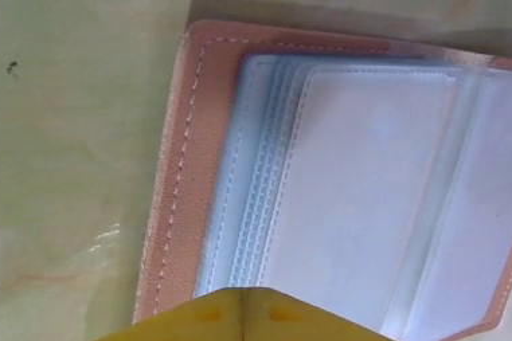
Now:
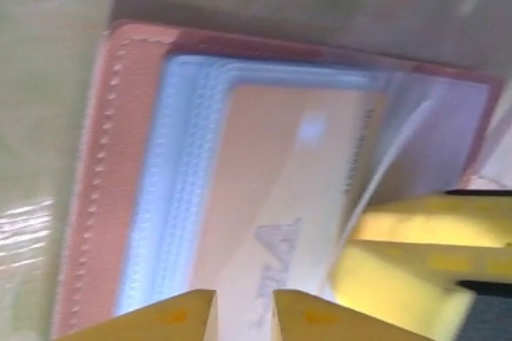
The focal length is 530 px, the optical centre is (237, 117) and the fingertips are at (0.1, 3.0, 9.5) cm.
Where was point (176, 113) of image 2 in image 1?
[252, 115]
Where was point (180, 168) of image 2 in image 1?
[255, 172]
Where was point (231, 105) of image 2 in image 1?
[305, 105]
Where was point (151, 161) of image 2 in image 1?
[227, 166]
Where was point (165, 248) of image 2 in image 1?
[240, 257]
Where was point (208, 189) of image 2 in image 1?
[282, 194]
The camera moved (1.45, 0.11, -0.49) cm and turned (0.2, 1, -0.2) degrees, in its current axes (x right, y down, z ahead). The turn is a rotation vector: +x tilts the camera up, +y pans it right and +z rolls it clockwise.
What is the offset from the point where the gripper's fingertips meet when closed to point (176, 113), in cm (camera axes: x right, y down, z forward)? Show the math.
In image 1: (252, 115)
Lens distortion: small
Corrected for the turn = (252, 115) rotated by (-0.2, -1, 0.2) degrees = (243, 117)
Disparity in x = 243 - 176 = 67 px
Pixels from centre = 243 - 237 = 6 px
Depth = (focal length · move right - pixels from centre · move ahead) / disparity = (530 · 1.45 - 6 · (-0.49)) / 67 = (768.5 - (-2.94)) / 67 = 771.44 / 67 = 11.5 cm
Right of the camera = (x - centre x) · depth / focal length = (176 - 237) · 11.5 / 530 = -1.3 cm
Down from the camera = (y - centre y) · depth / focal length = (113 - 117) · 11.5 / 530 = -0.1 cm
Offset = (right, down, depth) - fingertips = (-1.3, -0.1, 11.5) - (0.1, 3.0, 9.5) = (-1.4, -3.1, 2.0) cm
Between the fingers? no
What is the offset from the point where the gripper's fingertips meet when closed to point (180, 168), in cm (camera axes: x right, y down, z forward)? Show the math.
In image 1: (255, 172)
Lens distortion: small
Corrected for the turn = (255, 172) rotated by (-0.2, -1, 0.2) degrees = (246, 174)
Disparity in x = 246 - 180 = 66 px
Pixels from centre = 246 - 237 = 9 px
Depth = (focal length · move right - pixels from centre · move ahead) / disparity = (530 · 1.45 - 9 · (-0.49)) / 66 = (768.5 - (-4.41)) / 66 = 772.91 / 66 = 11.7 cm
Right of the camera = (x - centre x) · depth / focal length = (180 - 237) · 11.7 / 530 = -1.3 cm
Down from the camera = (y - centre y) · depth / focal length = (168 - 117) · 11.7 / 530 = 1.1 cm
Offset = (right, down, depth) - fingertips = (-1.3, 1.1, 11.7) - (0.1, 3.0, 9.5) = (-1.4, -1.9, 2.2) cm
Between the fingers? no
